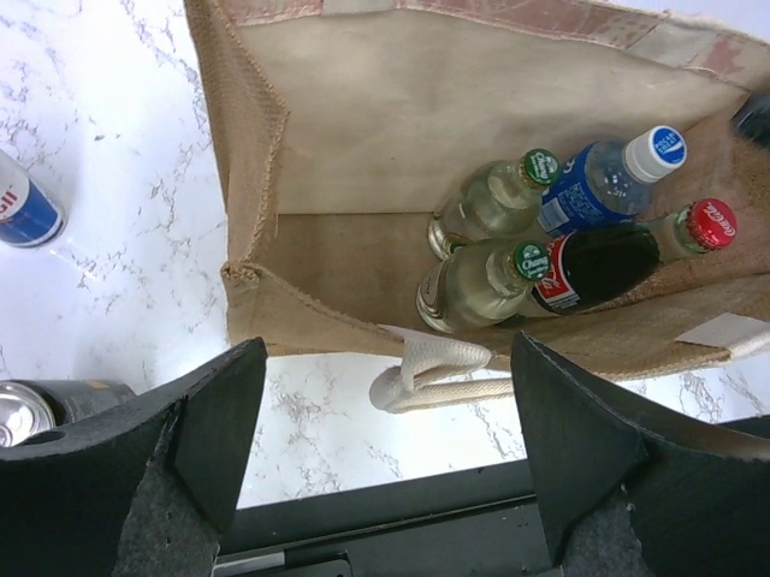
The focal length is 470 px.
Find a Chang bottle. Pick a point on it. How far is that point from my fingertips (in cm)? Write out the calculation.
Where the fingertips would meet: at (387, 349), depth: about 14.9 cm
Chang bottle: at (472, 291), depth: about 33.4 cm
Forward = object depth - fingertip depth = 33.4 - 14.9 = 18.5 cm
Right of the fingertips: about 5.8 cm
Down from the fingertips: about -1.8 cm
Straight-line distance = sqrt(forward^2 + right^2 + down^2) = sqrt(18.5^2 + 5.8^2 + (-1.8)^2) = 19.5 cm
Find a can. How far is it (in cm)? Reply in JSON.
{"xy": [30, 219], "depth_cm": 34.4}
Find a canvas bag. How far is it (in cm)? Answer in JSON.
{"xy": [354, 108], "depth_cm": 30.9}
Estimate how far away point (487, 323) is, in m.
0.354
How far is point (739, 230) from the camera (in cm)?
28.4
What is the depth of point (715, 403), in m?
0.515
